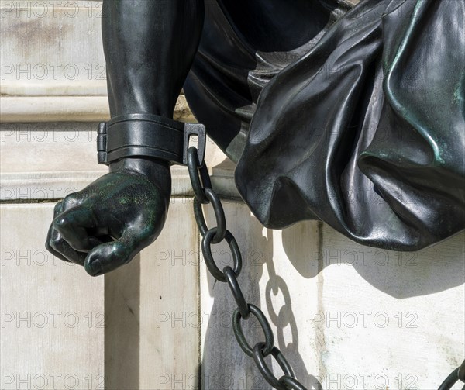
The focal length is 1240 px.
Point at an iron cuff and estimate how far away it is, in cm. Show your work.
Location: (148, 139)
Opposite edges: (97, 138), (204, 139)
Apparent span = √((204 − 97)² + (139 − 138)²) = 107 px
True span ≈ 14.0 cm
Distance from the camera = focal length × true span ÷ apparent span = 1240 × 14.0 ÷ 107 = 162.2 cm
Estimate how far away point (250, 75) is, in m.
1.817
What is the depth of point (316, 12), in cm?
180.6
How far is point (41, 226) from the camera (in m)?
1.962
